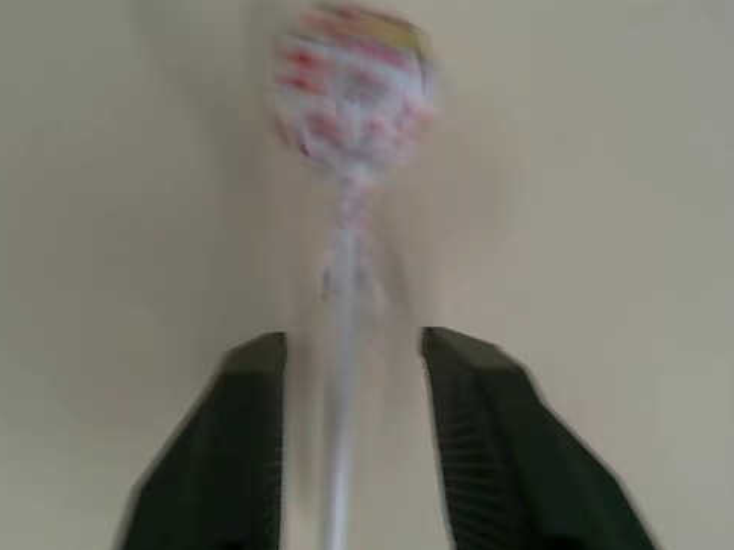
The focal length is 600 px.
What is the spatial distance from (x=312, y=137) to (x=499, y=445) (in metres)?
0.050

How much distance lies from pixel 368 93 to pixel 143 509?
61 millimetres

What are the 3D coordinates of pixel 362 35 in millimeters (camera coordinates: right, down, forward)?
(-1, -34, 87)

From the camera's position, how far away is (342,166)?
8.9cm

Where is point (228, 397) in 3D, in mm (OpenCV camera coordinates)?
(-17, 15, 71)

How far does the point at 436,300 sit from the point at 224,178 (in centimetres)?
4.2

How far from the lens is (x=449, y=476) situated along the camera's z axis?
8.5cm

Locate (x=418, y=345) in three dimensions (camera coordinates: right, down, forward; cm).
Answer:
(0.9, 1.2, 10.4)

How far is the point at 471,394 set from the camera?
75 millimetres

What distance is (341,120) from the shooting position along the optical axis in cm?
8.6

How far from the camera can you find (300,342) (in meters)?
0.101

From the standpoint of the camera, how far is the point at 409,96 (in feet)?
0.291

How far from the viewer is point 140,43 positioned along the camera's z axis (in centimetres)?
9.7

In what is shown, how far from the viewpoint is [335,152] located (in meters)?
0.088

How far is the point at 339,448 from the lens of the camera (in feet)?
0.310

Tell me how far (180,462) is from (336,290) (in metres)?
0.042
